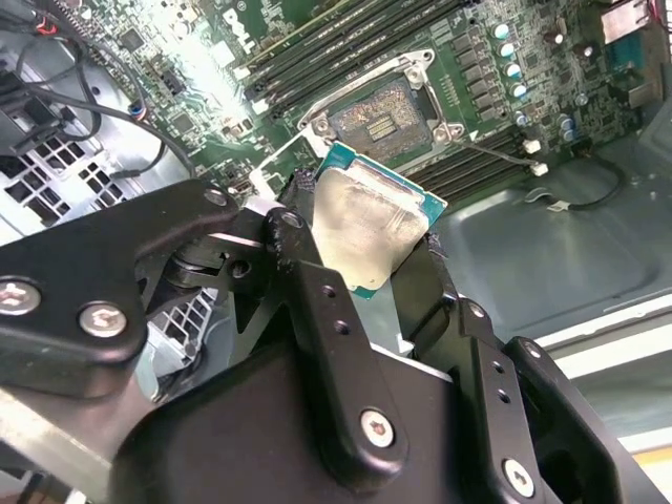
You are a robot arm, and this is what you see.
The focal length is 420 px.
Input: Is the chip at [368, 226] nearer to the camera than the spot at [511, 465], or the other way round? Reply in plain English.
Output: Of the spot at [511, 465] and the chip at [368, 226], the shallower in depth is the spot at [511, 465].
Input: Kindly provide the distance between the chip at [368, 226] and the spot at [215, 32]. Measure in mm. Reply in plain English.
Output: The distance from the chip at [368, 226] to the spot at [215, 32] is 195 mm.
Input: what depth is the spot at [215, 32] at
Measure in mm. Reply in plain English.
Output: Looking through the camera, the spot at [215, 32] is about 262 mm away.
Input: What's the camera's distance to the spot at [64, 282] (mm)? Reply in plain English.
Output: From the viewpoint of this photo, the spot at [64, 282] is 62 mm away.
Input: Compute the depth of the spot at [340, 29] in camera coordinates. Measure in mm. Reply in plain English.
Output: By my estimate, the spot at [340, 29] is 258 mm from the camera.
